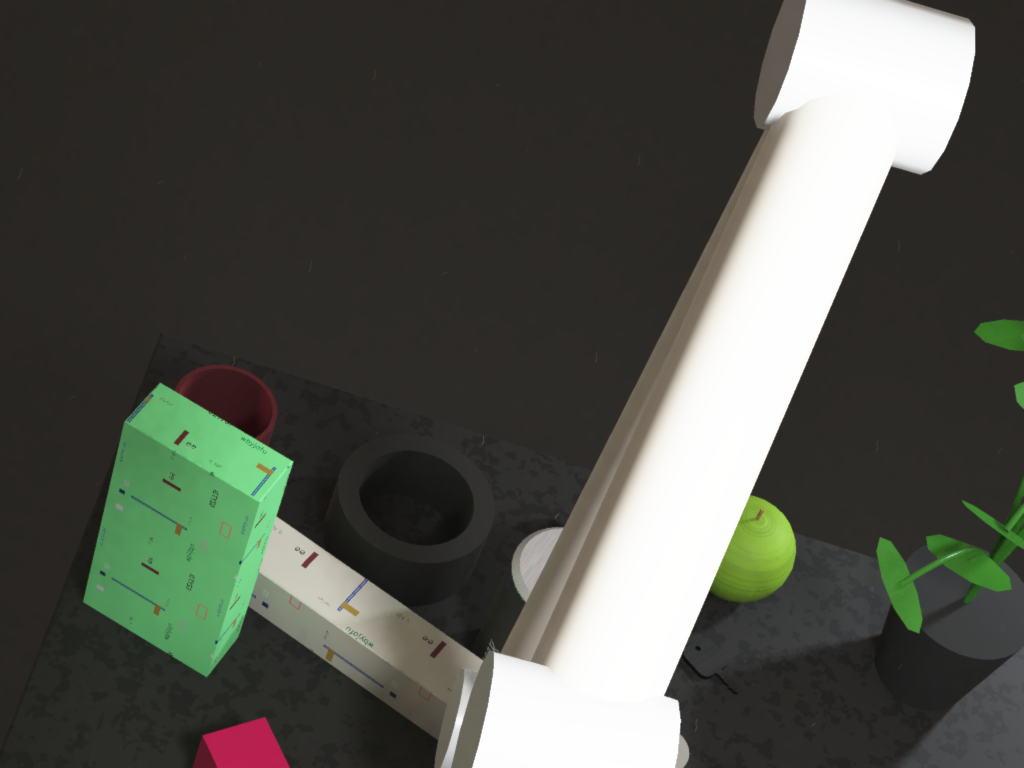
Input: whats closer to the camera the spot at (x=250, y=210) or the box at (x=184, y=528)
Use a full sentence.
Output: Of the spot at (x=250, y=210) and the box at (x=184, y=528), the lower depth value goes to the box at (x=184, y=528).
Input: How far do you reckon the spot at (x=300, y=457) is from the box at (x=184, y=528)? Round it. Use a full sentence.
Output: The vector from the spot at (x=300, y=457) to the box at (x=184, y=528) has a length of 0.2 metres.
Input: camera to the spot at (x=300, y=457) distance pls
Round it. Use a full sentence.
Output: From where the picture was taken, the spot at (x=300, y=457) is about 1.7 metres away.
Input: Report the depth value at the spot at (x=449, y=724). Round it. Use a full sentence.
Output: The picture puts the spot at (x=449, y=724) at a depth of 1.4 metres.
